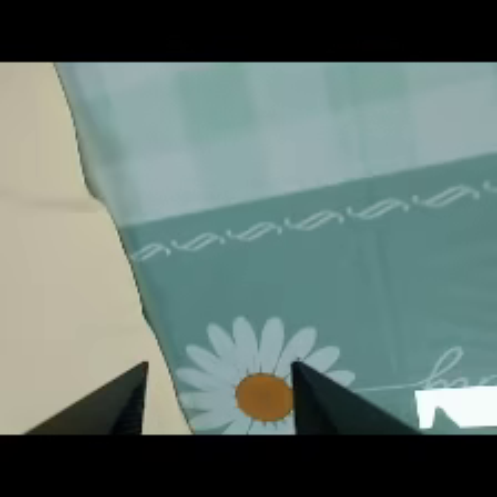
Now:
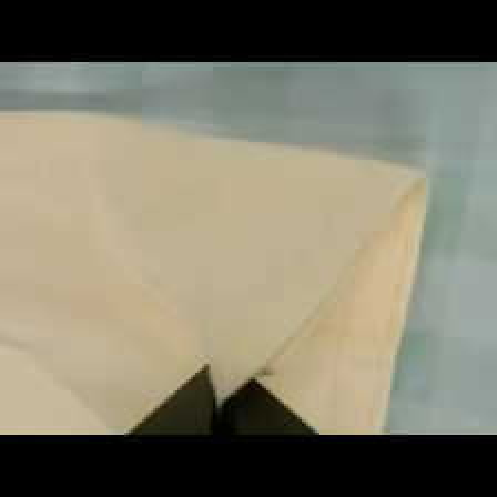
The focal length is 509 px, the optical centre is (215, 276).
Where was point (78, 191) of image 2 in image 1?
out of view
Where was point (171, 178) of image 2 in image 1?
out of view
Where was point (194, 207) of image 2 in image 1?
out of view
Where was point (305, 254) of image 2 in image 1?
out of view
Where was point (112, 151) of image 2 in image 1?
out of view
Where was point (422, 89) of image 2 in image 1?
out of view
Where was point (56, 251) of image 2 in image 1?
out of view
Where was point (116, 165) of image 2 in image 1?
out of view
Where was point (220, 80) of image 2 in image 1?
out of view
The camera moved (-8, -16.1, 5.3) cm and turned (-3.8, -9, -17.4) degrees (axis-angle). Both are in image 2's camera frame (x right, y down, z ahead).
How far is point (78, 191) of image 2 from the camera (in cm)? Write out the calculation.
In image 1: out of view, so can't triangulate
Depth by eye ≈ 28.9 cm
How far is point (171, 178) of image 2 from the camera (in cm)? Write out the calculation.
In image 1: out of view, so can't triangulate
Depth by eye ≈ 26.8 cm
